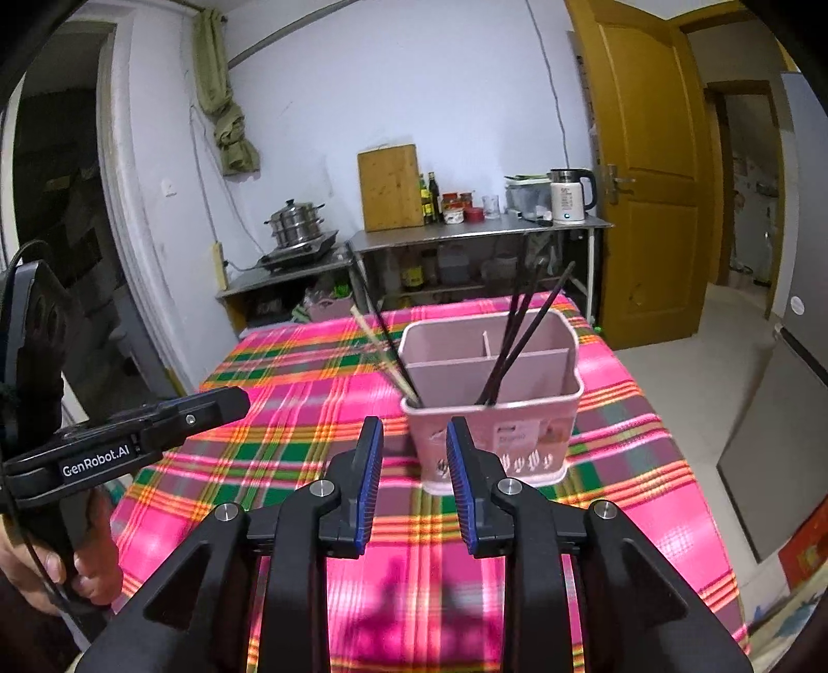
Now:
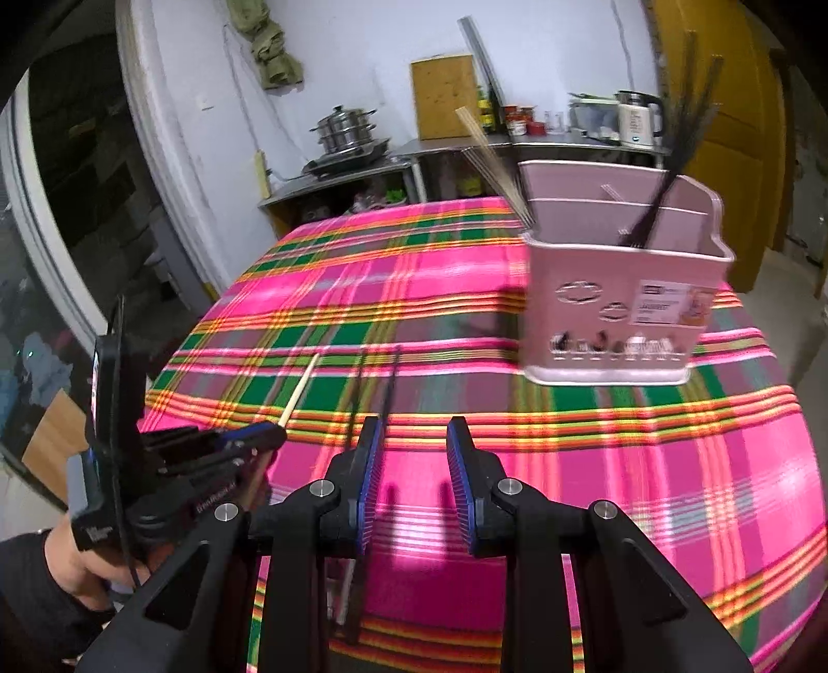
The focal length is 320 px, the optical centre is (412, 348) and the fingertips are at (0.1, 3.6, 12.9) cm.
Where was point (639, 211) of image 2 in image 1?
[490, 373]
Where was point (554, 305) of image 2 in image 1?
[431, 446]
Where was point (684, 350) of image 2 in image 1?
[552, 459]
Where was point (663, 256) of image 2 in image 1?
[508, 408]
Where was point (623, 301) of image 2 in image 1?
[485, 438]
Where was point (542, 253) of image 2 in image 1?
[414, 417]
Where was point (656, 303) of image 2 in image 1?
[513, 436]
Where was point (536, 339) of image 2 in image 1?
[427, 466]
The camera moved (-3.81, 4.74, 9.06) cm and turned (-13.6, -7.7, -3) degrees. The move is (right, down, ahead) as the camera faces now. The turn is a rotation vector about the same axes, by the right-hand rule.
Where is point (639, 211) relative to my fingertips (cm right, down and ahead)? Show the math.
Match in image 1: (490, 373)
Lens distortion: too large to triangulate
Depth by eye ≈ 15.9 cm
Right of the camera ≈ 15.2 cm
Down from the camera ≈ -9.1 cm
From the fingertips = (right, down, depth) - fingertips = (15.2, -9.1, 15.9) - (0.1, 3.6, 12.9) = (15.1, -12.7, 3.0) cm
Between the fingers? no
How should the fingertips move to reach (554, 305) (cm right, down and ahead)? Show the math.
Match in image 1: (431, 446)
Lens distortion: too large to triangulate
Depth by eye ≈ 18.2 cm
Right of the camera ≈ 8.8 cm
Down from the camera ≈ -2.6 cm
From the fingertips = (right, down, depth) - fingertips = (8.8, -2.6, 18.2) - (0.1, 3.6, 12.9) = (8.7, -6.2, 5.3) cm
Between the fingers? no
